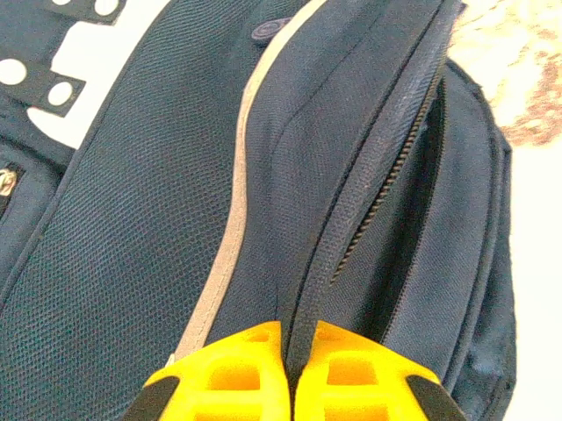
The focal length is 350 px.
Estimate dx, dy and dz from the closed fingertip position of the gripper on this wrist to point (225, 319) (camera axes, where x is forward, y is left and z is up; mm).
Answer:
(32, 23, -5)

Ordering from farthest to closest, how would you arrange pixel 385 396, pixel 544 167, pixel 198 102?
pixel 544 167
pixel 198 102
pixel 385 396

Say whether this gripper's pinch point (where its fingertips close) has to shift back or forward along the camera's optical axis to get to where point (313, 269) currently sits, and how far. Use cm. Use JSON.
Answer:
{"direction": "back", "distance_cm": 2.4}

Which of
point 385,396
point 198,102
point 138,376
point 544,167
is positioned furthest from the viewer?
point 544,167

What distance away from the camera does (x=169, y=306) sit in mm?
131

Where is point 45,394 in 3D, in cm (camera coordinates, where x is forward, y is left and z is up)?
(12.3, 8.6, -6.6)

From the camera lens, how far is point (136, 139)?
0.483 ft

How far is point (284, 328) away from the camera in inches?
2.82

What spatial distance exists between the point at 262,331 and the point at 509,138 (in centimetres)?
32.1

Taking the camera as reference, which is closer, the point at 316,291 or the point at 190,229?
the point at 316,291

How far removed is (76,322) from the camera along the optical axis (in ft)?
0.418

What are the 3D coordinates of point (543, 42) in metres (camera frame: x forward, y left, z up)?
(0.337, -0.254, 0.167)

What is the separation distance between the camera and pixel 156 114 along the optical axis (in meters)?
0.151

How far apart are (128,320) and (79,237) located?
0.039m

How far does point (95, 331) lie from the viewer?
0.127m

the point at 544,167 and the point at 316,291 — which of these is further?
the point at 544,167

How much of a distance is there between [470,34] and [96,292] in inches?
15.06

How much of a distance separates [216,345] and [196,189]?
80 mm

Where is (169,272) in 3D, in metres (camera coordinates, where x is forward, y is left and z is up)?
(0.133, 0.045, -0.024)

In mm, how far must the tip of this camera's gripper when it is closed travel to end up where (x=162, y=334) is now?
60

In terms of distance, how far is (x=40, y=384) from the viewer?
0.123 meters

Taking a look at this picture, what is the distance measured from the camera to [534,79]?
1.067 ft

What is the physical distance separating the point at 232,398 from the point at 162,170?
10.7 cm

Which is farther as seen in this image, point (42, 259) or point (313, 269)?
point (42, 259)

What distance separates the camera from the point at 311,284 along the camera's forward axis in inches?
2.71

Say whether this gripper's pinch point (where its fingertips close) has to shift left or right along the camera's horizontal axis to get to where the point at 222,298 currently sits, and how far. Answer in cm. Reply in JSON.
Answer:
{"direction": "left", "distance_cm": 2.5}

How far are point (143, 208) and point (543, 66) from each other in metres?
0.388
